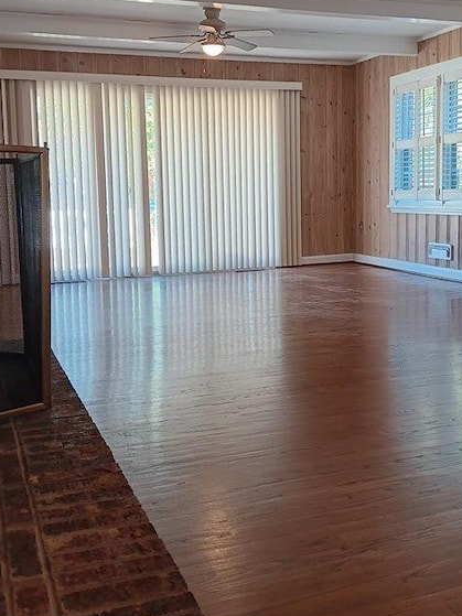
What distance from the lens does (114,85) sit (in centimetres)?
829

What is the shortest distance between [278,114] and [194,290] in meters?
3.10

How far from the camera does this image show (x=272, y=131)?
913cm

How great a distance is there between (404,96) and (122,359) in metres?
5.79

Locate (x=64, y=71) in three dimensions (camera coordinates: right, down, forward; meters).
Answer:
(-2.03, -2.90, 8.08)

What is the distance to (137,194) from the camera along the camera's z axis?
8.63 m

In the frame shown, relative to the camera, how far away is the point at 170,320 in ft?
19.5

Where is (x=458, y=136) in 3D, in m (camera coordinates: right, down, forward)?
(2.62, -1.98, 7.48)

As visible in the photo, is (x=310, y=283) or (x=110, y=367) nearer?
(x=110, y=367)

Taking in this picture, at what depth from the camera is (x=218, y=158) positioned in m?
8.92

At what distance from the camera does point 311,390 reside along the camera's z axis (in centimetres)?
378

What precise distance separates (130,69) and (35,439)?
671 cm

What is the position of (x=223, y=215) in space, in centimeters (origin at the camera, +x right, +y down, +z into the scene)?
(-10, -127, 908)

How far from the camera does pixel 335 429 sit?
316 cm

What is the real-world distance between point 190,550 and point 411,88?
7.47 meters

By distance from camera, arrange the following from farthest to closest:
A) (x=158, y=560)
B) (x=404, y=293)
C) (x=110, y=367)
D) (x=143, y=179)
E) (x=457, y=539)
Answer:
(x=143, y=179)
(x=404, y=293)
(x=110, y=367)
(x=457, y=539)
(x=158, y=560)

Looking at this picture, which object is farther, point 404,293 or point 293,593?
point 404,293

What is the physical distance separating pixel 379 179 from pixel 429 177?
122 cm

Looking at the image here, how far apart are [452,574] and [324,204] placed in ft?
26.6

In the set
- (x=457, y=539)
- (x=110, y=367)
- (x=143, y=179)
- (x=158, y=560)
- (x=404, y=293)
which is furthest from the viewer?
(x=143, y=179)

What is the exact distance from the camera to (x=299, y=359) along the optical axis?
448 centimetres

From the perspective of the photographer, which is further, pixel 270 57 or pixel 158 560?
pixel 270 57

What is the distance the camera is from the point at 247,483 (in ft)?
8.62
